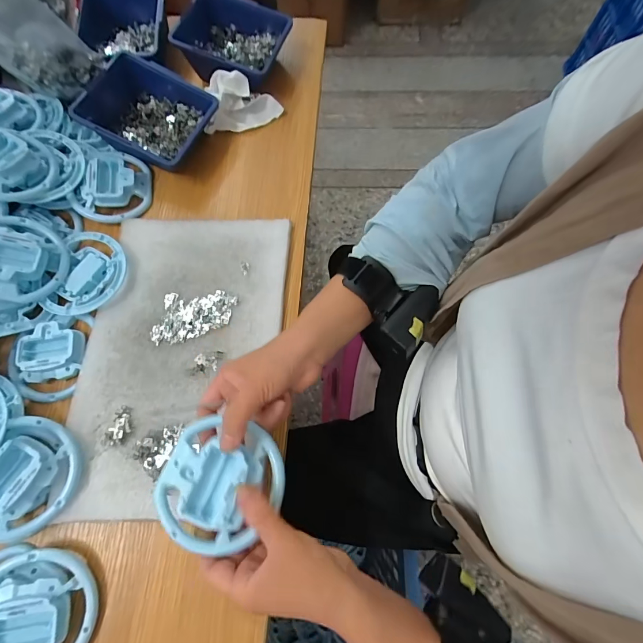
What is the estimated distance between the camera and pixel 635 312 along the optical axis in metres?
0.160

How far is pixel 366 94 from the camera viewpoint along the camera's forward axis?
135.4 centimetres

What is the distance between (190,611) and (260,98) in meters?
0.597

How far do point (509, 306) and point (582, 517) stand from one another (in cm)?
11.5

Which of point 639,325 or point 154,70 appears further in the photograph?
point 154,70

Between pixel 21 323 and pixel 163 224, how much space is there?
189 millimetres

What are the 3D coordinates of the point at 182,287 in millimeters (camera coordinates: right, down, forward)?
(-163, -40, 408)

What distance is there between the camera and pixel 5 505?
0.992 feet

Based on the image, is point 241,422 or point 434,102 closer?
point 241,422

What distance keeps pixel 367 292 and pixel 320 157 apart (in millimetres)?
1155

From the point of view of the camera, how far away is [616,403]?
0.163m

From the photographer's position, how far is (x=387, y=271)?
12.18 inches

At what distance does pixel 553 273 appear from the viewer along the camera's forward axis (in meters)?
0.194

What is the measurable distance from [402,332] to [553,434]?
13.7 cm

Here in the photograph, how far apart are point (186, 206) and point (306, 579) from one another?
434 millimetres

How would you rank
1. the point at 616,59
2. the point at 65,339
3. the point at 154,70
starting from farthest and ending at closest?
the point at 154,70
the point at 65,339
the point at 616,59

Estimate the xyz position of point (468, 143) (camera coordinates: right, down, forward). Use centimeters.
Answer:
(12.1, -14.6, 28.6)

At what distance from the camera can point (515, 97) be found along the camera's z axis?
139.1 cm

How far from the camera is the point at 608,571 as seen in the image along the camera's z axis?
155 mm

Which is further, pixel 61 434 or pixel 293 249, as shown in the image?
pixel 293 249

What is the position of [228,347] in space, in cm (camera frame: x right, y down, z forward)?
(-10.2, 2.9, 38.2)

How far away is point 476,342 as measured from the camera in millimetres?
248

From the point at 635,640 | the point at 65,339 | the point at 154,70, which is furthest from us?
the point at 154,70
